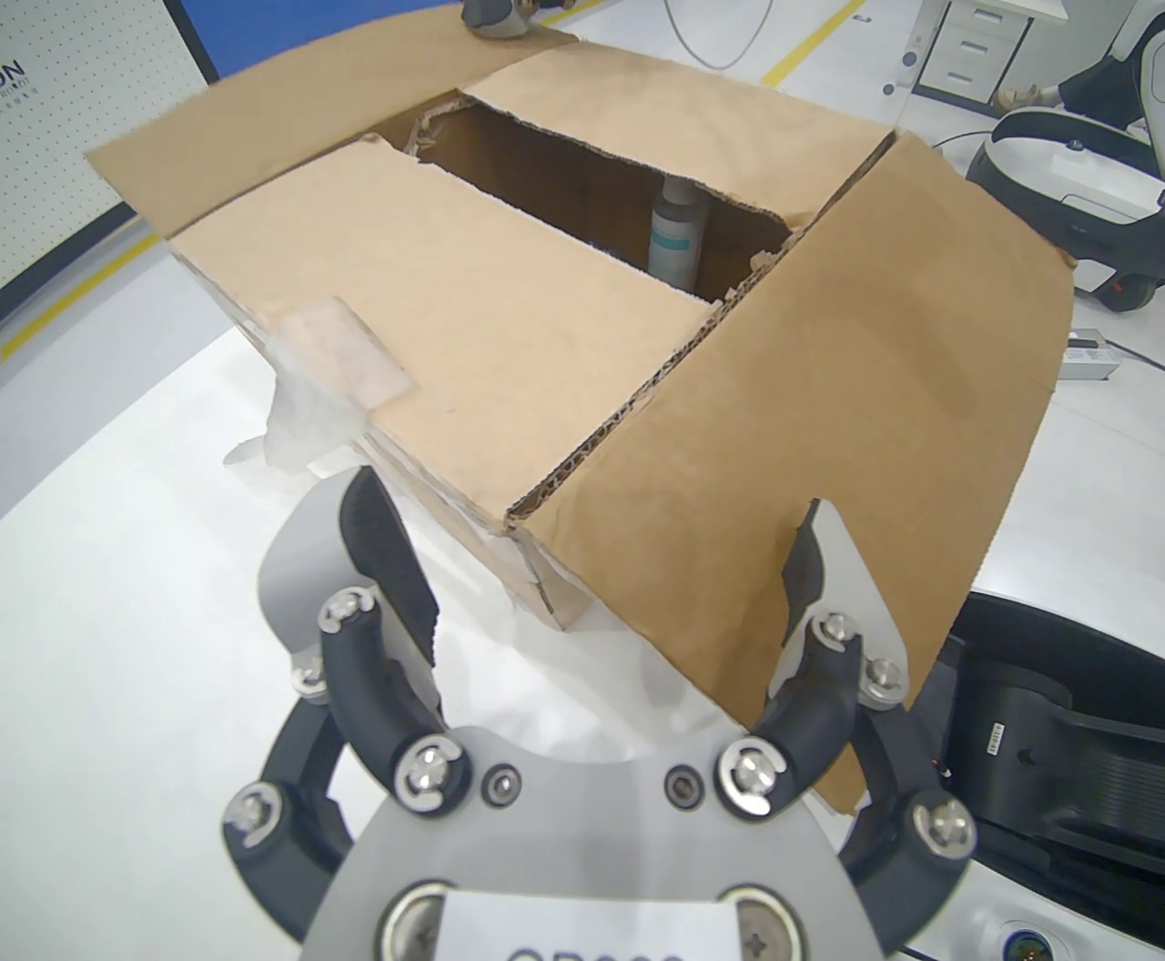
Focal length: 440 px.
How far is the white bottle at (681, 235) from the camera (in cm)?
31.5
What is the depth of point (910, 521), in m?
0.134
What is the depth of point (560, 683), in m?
0.247
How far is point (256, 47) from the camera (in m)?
1.619
